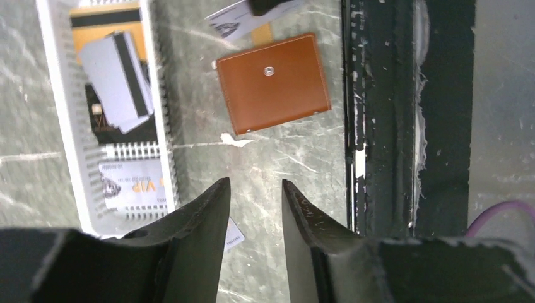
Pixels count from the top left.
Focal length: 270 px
For the part of the white basket at (105, 222) to be kept by the crop, which half of the frame should be trimmed off, right or left?
Answer: Right.
In a list sorted by decreasing x-coordinate, would an object exactly at the image centre come after or before the white basket at (105, 222)?
Answer: Before.
